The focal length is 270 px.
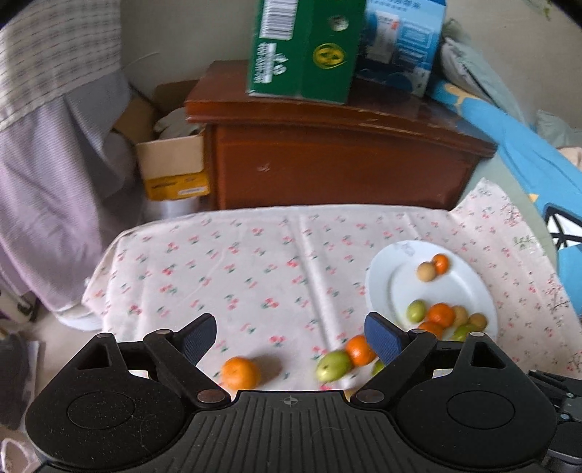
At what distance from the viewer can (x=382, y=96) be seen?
1.233 ft

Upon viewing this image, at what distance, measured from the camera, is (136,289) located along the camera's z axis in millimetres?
275

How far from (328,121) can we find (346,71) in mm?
66

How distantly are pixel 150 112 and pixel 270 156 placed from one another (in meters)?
0.419

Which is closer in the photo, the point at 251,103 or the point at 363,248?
the point at 251,103

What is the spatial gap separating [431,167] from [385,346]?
373 mm

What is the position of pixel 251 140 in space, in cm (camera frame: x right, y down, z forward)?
(-4.9, -13.6, 31.0)

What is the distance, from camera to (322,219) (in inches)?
15.43

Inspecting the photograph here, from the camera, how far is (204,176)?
48.0 cm

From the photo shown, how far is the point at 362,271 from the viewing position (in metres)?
0.336

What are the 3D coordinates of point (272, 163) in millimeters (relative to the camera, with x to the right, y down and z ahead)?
(-25, -115, 341)

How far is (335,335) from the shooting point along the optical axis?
0.274 metres

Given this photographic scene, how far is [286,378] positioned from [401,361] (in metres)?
0.187

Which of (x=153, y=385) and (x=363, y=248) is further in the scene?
(x=363, y=248)

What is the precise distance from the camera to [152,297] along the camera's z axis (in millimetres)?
273

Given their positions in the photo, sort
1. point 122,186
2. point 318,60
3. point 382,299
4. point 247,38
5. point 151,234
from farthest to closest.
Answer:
point 247,38
point 122,186
point 151,234
point 382,299
point 318,60

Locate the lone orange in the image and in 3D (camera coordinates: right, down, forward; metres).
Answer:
(240,373), at (-0.043, 0.103, 0.211)

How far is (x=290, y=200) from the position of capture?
39.4 centimetres
